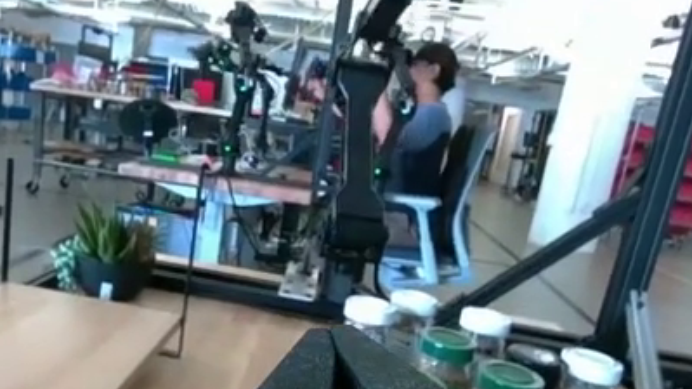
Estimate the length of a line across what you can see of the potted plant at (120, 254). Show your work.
Physical size ≈ 10.0 cm
Opposite edges: (74, 248), (153, 259)
Apparent size = √((153 − 74)² + (259 − 248)²) = 80 px
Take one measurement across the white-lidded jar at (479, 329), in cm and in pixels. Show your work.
Physical size ≈ 4.3 cm
Opposite edges: (459, 324), (507, 338)
Apparent size = √((507 − 459)² + (338 − 324)²) = 50 px
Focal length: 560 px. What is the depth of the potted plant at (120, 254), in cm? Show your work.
Distance from the camera = focal length × physical size / apparent size = 560 × 10.0 / 80 = 70.0 cm
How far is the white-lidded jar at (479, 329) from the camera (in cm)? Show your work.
Distance from the camera = focal length × physical size / apparent size = 560 × 4.3 / 50 = 48.2 cm
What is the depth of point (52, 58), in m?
4.18
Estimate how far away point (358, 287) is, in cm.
76.0
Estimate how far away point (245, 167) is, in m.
2.62
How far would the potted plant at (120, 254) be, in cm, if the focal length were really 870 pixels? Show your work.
Distance from the camera = focal length × physical size / apparent size = 870 × 10.0 / 80 = 108.8 cm
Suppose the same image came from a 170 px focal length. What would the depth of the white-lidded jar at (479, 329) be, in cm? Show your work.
Distance from the camera = focal length × physical size / apparent size = 170 × 4.3 / 50 = 14.6 cm
